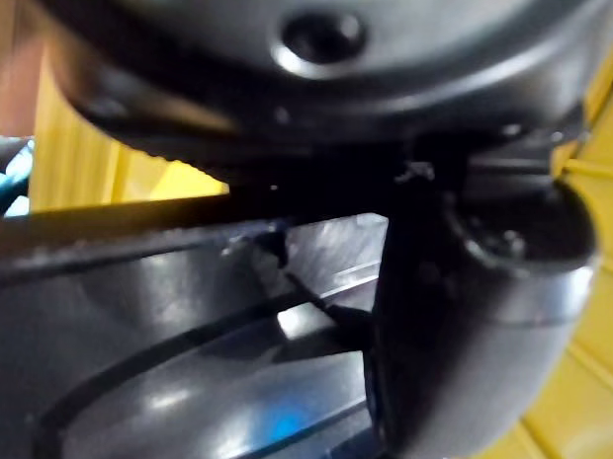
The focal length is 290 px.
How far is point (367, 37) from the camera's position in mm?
42

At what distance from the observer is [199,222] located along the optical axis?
71mm

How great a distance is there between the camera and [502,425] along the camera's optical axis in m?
0.061

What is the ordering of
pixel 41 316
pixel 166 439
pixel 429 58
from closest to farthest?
pixel 429 58 → pixel 41 316 → pixel 166 439

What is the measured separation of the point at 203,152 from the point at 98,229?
0.029 meters

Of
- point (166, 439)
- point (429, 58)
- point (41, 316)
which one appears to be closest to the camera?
point (429, 58)

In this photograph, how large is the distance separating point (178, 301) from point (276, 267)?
0.087ft

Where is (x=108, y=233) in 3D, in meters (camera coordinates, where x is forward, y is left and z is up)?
(0.064, 0.042, -0.001)

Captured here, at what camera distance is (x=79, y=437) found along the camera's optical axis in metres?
0.077

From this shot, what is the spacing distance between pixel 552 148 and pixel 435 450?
0.230 ft

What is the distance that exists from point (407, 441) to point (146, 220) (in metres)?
0.081

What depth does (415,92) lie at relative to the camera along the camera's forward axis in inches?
1.72

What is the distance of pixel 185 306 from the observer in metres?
0.077

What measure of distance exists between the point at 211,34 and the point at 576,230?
2.52 inches

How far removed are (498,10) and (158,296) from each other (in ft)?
0.272

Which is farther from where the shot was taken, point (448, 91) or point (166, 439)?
point (166, 439)

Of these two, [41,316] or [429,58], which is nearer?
[429,58]

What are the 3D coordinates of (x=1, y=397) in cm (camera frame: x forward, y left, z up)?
(6.4, 6.8, -3.7)

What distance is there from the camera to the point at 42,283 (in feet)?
0.204

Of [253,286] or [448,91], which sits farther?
[253,286]

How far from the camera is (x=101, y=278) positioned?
2.62 inches

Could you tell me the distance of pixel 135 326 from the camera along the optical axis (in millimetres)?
74

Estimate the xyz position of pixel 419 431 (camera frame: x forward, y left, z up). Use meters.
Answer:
(0.065, -0.027, -0.048)
